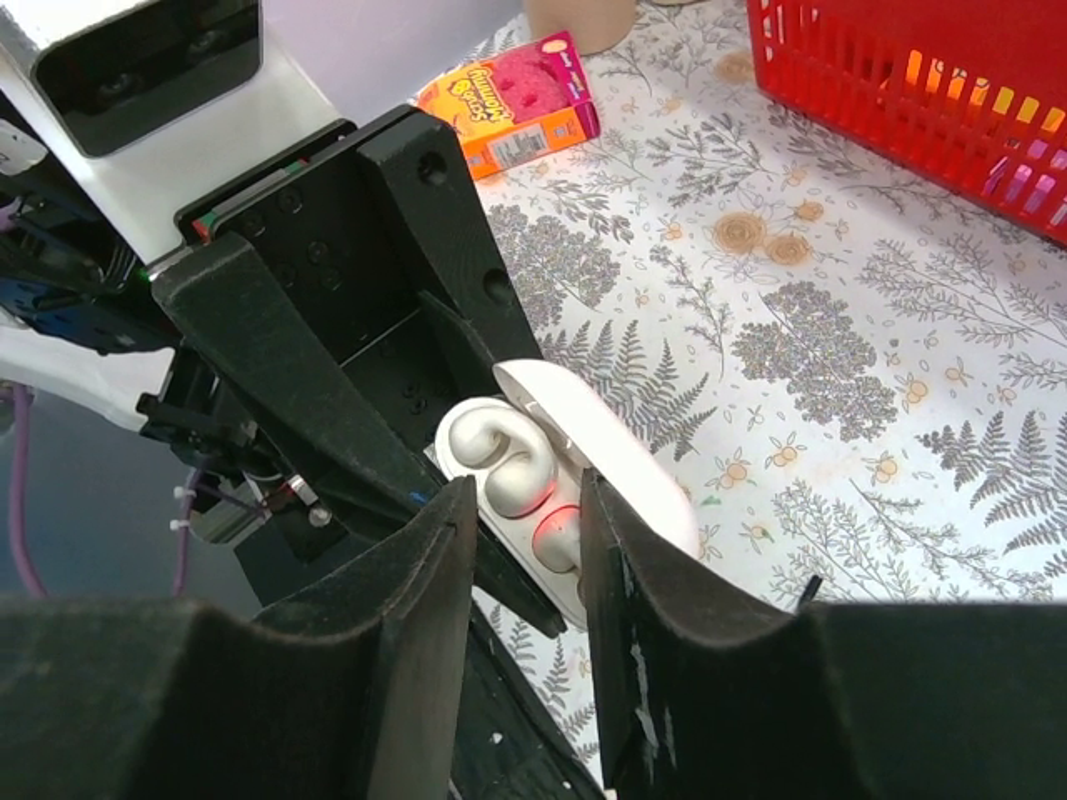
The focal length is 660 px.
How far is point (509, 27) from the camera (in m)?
0.696
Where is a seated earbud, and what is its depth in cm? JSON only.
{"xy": [520, 482], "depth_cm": 14.9}
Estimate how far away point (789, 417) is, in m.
0.451
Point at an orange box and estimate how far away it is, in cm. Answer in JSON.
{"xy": [464, 99], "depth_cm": 60.2}
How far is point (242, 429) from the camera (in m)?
0.442
